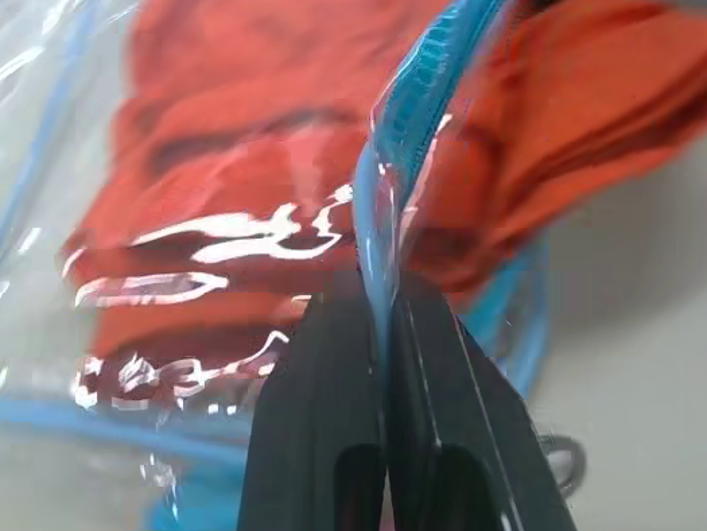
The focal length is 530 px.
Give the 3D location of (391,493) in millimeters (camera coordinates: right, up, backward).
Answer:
(5, -31, -73)

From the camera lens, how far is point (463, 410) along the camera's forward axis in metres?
0.062

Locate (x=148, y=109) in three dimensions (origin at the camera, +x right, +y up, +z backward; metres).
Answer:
(-0.070, 0.054, -0.178)

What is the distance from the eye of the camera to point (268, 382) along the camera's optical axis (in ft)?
0.219

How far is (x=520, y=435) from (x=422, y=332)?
1.8cm

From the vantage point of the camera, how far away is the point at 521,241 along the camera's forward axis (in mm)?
127

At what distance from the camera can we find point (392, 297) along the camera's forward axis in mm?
80

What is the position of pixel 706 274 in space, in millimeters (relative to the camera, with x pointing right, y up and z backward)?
(79, -2, -121)

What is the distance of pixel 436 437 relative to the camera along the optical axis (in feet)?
0.194

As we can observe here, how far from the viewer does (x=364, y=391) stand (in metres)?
0.063

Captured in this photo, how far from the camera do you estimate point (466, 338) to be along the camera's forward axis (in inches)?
2.82

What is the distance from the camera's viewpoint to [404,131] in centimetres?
9.5

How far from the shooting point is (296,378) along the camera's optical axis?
0.213 feet
